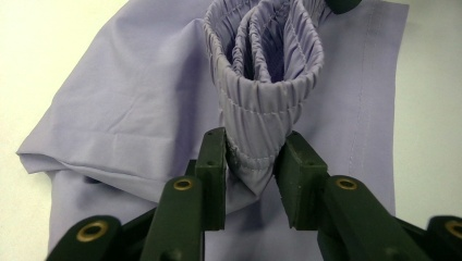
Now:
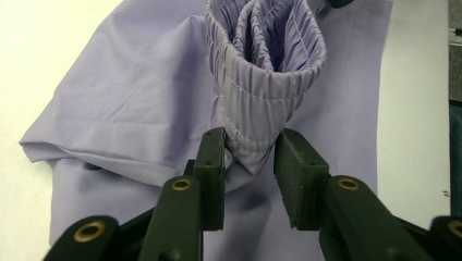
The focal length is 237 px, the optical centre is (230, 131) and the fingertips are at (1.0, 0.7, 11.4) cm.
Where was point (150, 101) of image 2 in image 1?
[153, 112]
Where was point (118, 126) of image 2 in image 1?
[118, 138]
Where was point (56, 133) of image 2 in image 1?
[53, 144]
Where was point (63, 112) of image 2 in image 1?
[62, 122]
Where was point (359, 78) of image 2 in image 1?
[373, 87]
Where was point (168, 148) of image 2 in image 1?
[171, 163]
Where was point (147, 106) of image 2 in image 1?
[149, 116]
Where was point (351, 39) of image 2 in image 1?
[364, 45]
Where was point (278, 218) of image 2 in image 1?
[281, 232]
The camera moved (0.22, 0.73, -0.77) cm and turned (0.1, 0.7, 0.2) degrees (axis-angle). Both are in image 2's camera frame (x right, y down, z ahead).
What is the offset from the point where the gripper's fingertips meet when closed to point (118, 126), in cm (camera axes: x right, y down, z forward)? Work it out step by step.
Same point in image 1: (118, 138)
Lens distortion: small
Without the rotation = (118, 138) rotated by (-0.1, -0.7, -0.2) degrees = (114, 139)
Shift in y = 139 - 126 = 13 px
Pixels from centre = 139 - 131 = 8 px
Depth = (focal length × move down - pixels from centre × move ahead) / shift = (237 × 0.73 - 8 × (-0.77)) / 13 = (173.01 - (-6.16)) / 13 = 179.17 / 13 = 13.8 cm
Right of the camera = (x - centre x) × depth / focal length = (118 - 230) × 13.8 / 237 = -6.5 cm
Down from the camera = (y - centre y) × depth / focal length = (126 - 131) × 13.8 / 237 = -0.3 cm
Offset = (right, down, depth) - fingertips = (-6.5, -0.3, 13.8) - (1.0, 0.7, 11.4) = (-7.5, -1.0, 2.4) cm
Between the fingers? no
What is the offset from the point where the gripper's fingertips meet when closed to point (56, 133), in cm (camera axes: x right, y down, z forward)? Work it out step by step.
Same point in image 1: (53, 144)
Lens distortion: small, but the shift is too small to rely on once the turn is undone
Depth by eye ≈ 14.0 cm
Right of the camera = (x - centre x) × depth / focal length = (56 - 230) × 14.0 / 237 = -10.3 cm
Down from the camera = (y - centre y) × depth / focal length = (133 - 131) × 14.0 / 237 = 0.1 cm
Offset = (right, down, depth) - fingertips = (-10.3, 0.1, 14.0) - (1.0, 0.7, 11.4) = (-11.3, -0.6, 2.6) cm
Between the fingers? no
